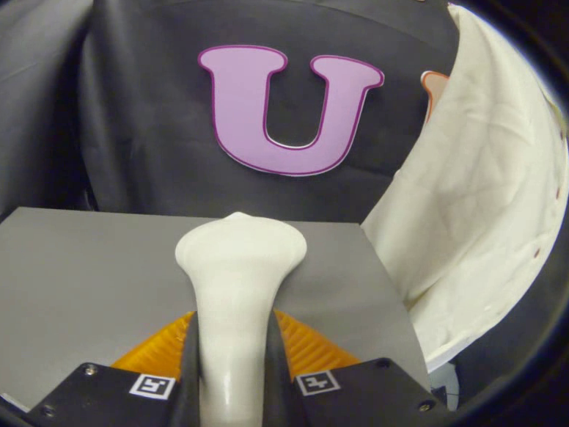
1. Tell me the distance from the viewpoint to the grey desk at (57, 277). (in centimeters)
About 14.9 centimeters.
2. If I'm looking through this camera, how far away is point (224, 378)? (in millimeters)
About 92 millimeters.
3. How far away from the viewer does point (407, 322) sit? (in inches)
About 7.5 inches.
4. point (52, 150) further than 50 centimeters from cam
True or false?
False.
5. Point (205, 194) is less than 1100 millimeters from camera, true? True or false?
True.
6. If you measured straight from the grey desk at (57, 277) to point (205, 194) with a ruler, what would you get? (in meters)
About 0.381 meters.
